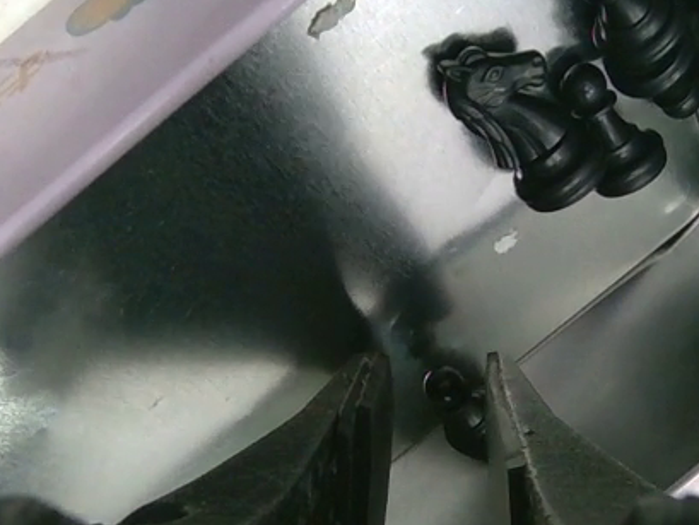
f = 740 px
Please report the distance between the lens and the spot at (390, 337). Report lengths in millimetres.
around 151 millimetres

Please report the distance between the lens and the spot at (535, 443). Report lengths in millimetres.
around 91 millimetres

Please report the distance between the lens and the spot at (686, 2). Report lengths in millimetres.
around 118 millimetres

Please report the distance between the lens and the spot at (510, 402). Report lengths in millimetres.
around 107 millimetres

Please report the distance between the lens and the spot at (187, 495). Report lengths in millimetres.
around 81 millimetres

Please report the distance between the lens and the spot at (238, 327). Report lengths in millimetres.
around 137 millimetres

